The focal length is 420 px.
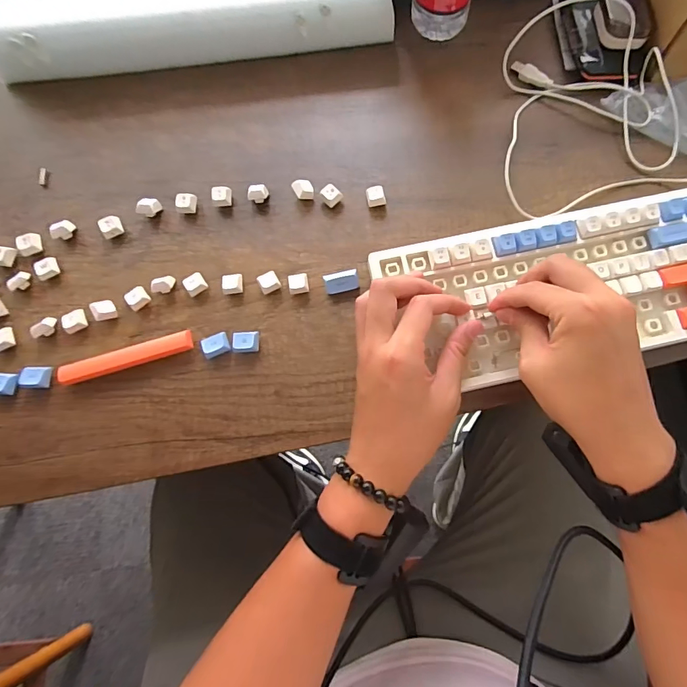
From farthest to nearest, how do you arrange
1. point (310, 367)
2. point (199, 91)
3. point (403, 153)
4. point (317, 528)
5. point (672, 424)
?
point (672, 424) → point (199, 91) → point (403, 153) → point (310, 367) → point (317, 528)

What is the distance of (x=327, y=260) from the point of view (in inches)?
16.25

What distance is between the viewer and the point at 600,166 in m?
0.41

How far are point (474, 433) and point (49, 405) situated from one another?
51.0cm

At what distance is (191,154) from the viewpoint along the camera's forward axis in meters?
0.46

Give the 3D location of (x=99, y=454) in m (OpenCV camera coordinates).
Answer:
(-0.208, 0.093, 0.405)

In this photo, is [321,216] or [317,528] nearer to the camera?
[317,528]

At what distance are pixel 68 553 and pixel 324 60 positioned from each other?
121.8cm

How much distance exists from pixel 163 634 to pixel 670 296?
2.052 ft

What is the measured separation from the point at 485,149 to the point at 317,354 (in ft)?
0.92

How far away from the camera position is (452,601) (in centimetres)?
46.8

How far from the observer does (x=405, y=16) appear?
0.45m

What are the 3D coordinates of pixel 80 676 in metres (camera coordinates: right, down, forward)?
(-0.570, 0.730, 1.083)

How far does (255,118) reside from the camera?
18.08 inches

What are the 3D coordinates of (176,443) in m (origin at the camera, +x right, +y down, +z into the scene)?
(-0.144, 0.085, 0.405)

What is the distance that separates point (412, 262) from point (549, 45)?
0.33 m

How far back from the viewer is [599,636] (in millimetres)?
414

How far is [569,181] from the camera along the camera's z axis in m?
0.40

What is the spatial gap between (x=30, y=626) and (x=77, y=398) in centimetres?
101.5

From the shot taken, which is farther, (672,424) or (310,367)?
(672,424)

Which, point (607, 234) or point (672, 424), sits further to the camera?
point (672, 424)

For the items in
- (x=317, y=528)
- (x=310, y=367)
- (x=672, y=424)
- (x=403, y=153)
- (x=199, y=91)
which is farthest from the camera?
(x=672, y=424)

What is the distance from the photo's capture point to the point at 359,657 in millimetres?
440
